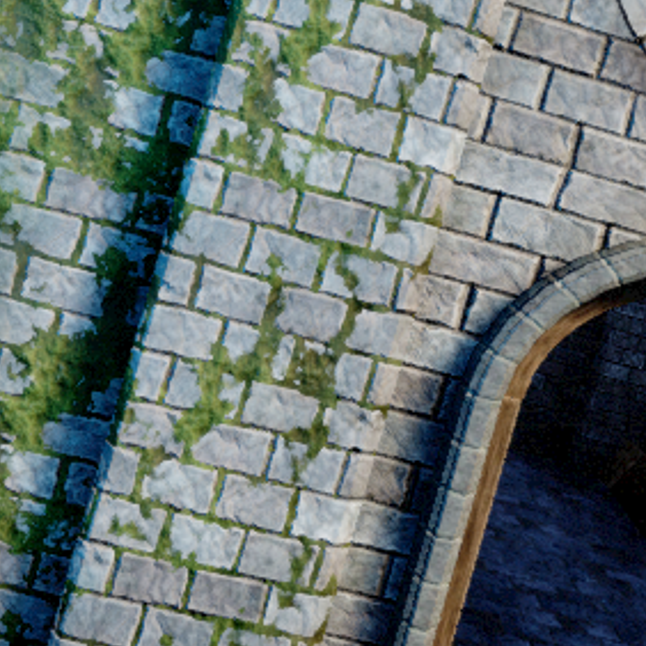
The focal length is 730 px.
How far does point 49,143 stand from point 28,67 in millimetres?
305

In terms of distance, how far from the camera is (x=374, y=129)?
2.71 metres

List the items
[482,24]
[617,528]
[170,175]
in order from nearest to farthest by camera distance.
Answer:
1. [482,24]
2. [170,175]
3. [617,528]

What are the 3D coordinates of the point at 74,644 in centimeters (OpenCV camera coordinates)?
(-88, 115, 321)

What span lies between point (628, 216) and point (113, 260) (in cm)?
208

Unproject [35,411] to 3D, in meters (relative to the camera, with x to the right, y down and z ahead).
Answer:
(-1.10, 0.30, 3.25)

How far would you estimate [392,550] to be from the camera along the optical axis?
3172 mm

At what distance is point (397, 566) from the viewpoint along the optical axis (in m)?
3.19

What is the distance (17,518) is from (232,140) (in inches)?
69.0

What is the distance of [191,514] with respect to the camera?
307cm

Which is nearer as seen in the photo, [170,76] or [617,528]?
[170,76]

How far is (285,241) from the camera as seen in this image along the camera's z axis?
9.26ft

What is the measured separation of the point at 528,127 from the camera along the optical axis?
109 inches

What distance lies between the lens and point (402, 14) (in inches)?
102

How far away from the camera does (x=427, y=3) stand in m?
2.59

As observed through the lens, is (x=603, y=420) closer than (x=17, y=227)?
No

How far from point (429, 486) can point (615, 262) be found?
116 centimetres

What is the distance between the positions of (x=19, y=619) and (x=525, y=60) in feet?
9.89

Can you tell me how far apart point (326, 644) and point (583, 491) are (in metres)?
5.65

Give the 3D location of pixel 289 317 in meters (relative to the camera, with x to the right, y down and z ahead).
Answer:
(-0.11, -0.04, 2.89)

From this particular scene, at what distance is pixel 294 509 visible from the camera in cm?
304

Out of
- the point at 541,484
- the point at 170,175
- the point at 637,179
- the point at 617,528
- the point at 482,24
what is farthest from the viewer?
the point at 541,484
